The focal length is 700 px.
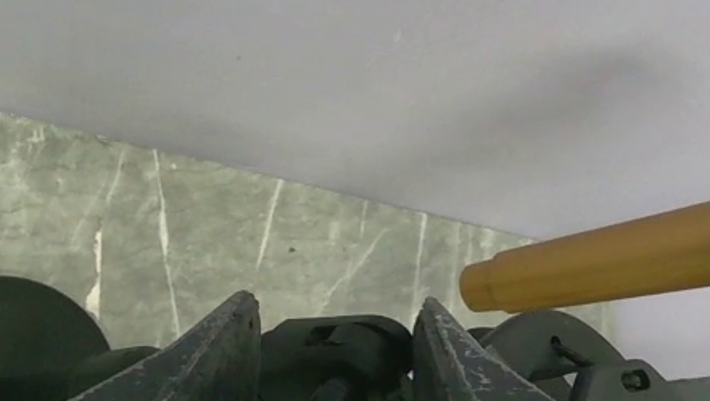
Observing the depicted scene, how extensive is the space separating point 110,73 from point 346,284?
22.5 centimetres

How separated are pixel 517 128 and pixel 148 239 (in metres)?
0.23

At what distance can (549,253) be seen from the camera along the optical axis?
31.2 centimetres

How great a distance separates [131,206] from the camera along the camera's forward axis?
14.95 inches

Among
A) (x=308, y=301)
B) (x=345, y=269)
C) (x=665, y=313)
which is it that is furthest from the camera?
(x=665, y=313)

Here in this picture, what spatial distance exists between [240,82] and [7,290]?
14.4 cm

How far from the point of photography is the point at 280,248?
44.9cm

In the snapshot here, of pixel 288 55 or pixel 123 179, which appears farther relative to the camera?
pixel 123 179

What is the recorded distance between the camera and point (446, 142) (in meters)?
0.44

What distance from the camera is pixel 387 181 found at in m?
0.49

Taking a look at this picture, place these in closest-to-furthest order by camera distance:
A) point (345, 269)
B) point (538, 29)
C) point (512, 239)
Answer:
point (538, 29)
point (345, 269)
point (512, 239)

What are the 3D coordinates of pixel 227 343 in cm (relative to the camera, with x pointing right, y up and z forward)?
(-2.1, -2.4, 11.7)

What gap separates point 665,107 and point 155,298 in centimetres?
31.5

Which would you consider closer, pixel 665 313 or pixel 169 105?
pixel 169 105

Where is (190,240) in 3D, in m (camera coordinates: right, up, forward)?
(-0.095, -0.024, 0.402)

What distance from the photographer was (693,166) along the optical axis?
1.676 feet

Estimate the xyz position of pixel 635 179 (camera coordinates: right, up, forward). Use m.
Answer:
(0.215, 0.016, 0.531)

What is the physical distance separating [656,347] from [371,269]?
44.3 centimetres

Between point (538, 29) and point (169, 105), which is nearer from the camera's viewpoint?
point (538, 29)

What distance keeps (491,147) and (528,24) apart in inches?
5.52

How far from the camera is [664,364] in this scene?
0.77m

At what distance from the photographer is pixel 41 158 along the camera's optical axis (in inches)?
13.80

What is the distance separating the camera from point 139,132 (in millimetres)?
381
